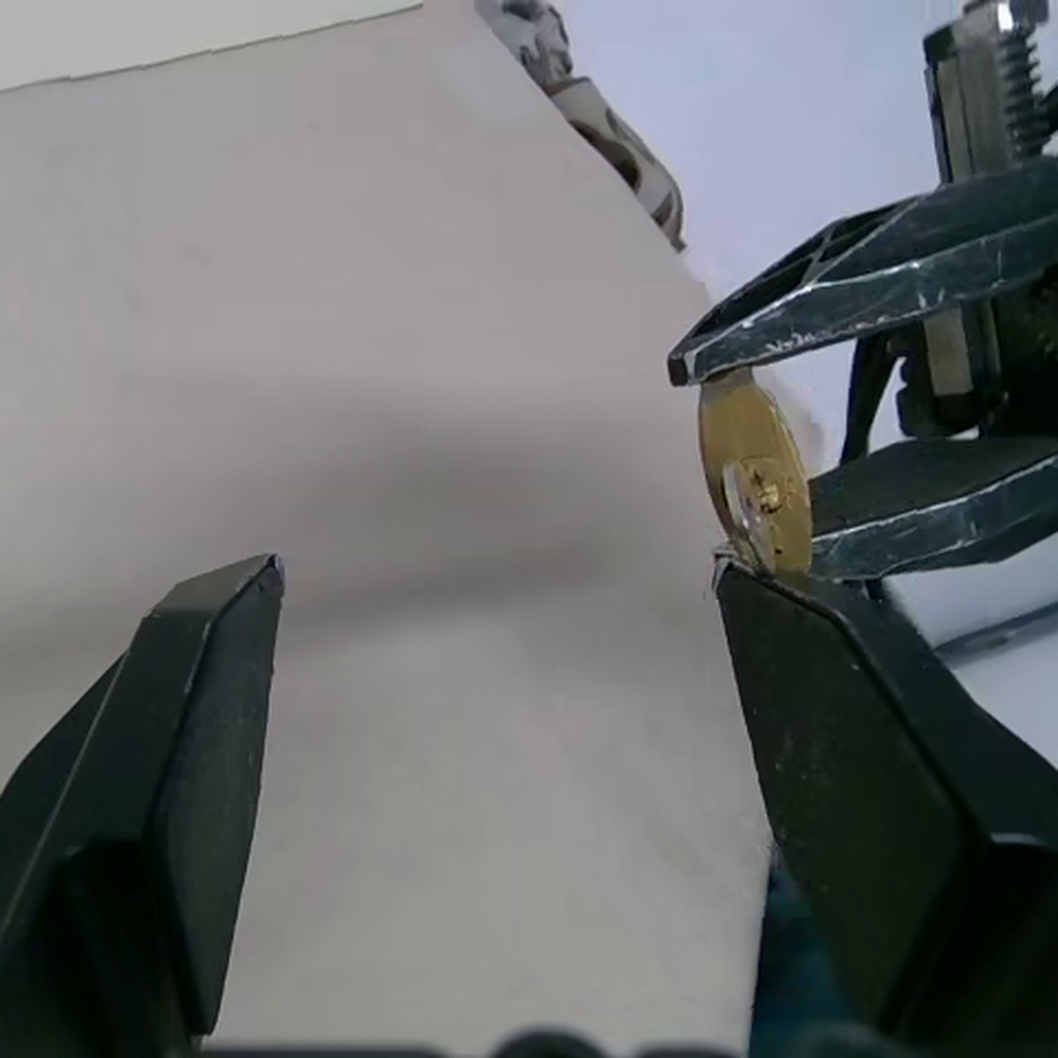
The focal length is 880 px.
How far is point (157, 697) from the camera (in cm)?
7.0
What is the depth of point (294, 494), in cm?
26.2
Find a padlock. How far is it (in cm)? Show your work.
Pixel: (752, 474)
Opposite edges: (709, 491), (801, 461)
Apparent size = √((801 - 709)² + (491 - 461)²) = 97 px
Physical size ≈ 1.1 cm
Distance = focal length · physical size / apparent size = 880 · 1.1 / 97 = 10.0 cm
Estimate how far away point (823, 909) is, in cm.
7.6
